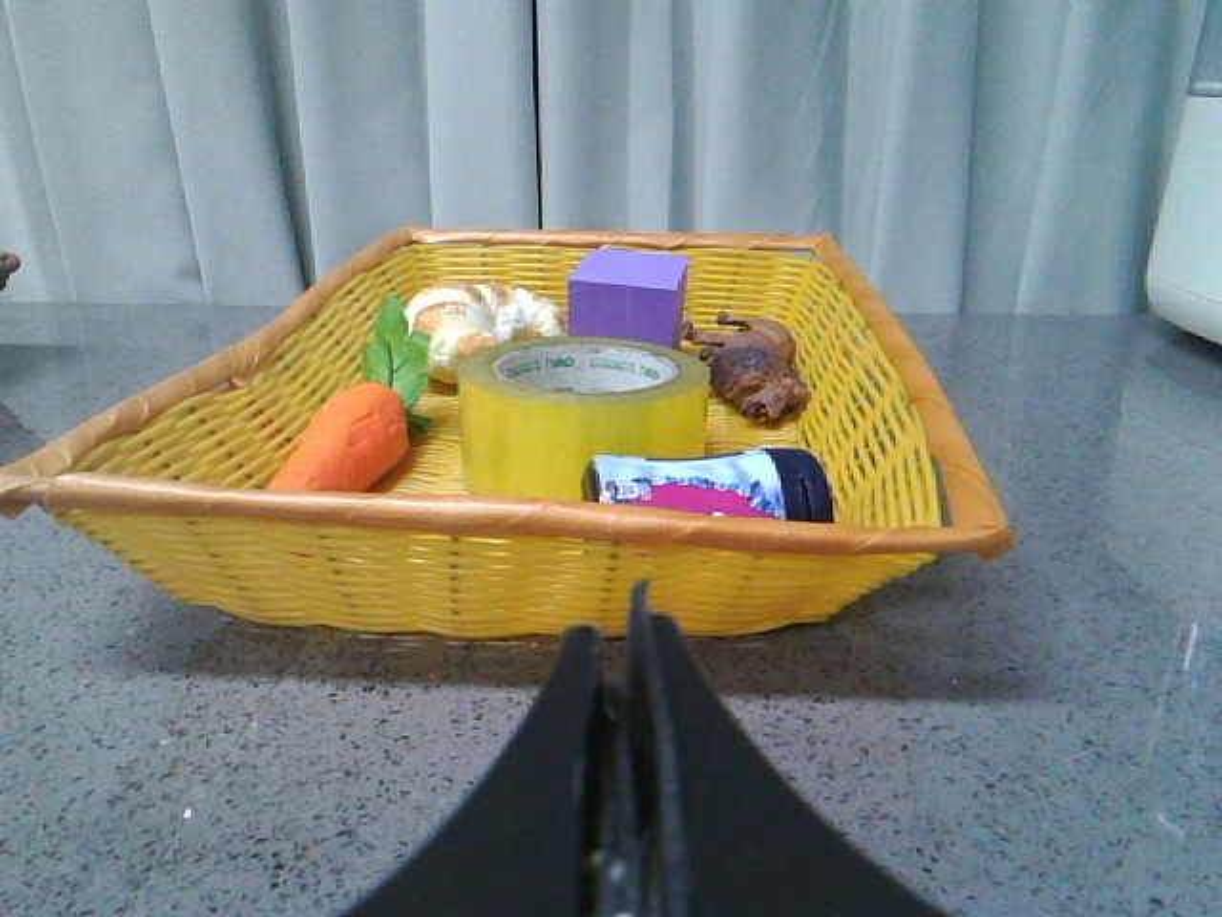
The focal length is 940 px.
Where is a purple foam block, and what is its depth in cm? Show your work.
Position in the image: (631, 293)
Endpoints: (570, 290), (684, 301)
Size in the image = √((684 - 570)² + (301 - 290)²) = 115 px
Actual size ≈ 6.2 cm
Depth = focal length · actual size / size in the image = 940 · 6.2 / 115 = 50.7 cm
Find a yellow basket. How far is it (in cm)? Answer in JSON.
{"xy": [478, 553], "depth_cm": 26.4}
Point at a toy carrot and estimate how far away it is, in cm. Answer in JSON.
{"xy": [346, 438], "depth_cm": 38.7}
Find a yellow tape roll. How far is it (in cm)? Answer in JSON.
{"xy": [581, 411], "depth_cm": 36.1}
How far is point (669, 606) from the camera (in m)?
0.286
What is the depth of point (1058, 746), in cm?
26.3
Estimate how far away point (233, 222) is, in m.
0.762
